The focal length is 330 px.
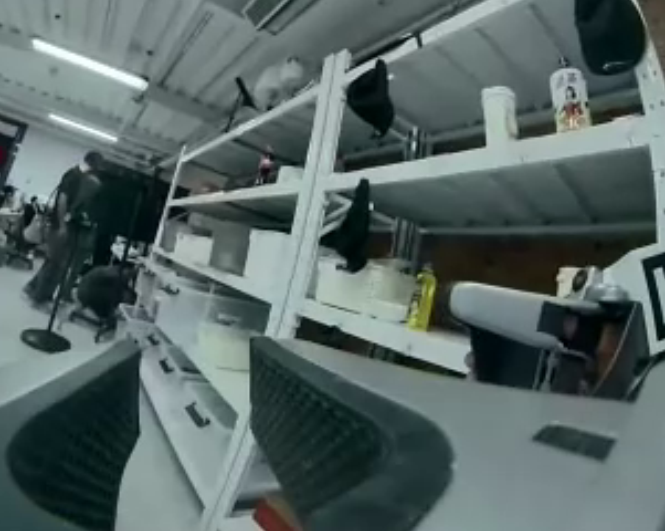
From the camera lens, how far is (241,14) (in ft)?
5.974

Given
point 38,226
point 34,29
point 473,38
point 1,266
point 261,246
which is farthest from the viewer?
point 38,226

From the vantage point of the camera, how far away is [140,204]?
2.797 metres

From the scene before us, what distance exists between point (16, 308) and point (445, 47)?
3.802m

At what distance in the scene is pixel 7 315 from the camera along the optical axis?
6.845ft

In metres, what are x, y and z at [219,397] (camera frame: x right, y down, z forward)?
(-0.478, 0.629, 1.504)

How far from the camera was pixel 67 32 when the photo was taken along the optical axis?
81.02 inches

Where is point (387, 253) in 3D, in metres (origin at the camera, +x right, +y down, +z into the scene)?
(0.267, -0.056, 1.725)

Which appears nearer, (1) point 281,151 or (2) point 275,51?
(1) point 281,151

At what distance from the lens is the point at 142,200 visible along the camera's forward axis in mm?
2801

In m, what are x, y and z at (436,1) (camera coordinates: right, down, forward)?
(0.660, -1.299, 1.494)

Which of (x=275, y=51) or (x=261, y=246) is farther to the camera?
(x=275, y=51)

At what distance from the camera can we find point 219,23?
7.000 ft

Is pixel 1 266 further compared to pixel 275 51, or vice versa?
pixel 1 266

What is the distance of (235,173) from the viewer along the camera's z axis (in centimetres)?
288.7

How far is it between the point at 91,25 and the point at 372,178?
3163 mm

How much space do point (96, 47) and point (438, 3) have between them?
10.807 feet

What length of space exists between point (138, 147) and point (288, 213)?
3.903m

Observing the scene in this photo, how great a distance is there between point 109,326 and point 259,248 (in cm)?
228.4

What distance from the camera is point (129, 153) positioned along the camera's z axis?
431.5 cm

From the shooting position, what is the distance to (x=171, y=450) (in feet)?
5.385

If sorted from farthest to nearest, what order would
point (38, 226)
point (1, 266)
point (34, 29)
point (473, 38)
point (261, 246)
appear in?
point (38, 226) > point (1, 266) > point (34, 29) > point (261, 246) > point (473, 38)

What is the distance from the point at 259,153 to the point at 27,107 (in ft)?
13.269
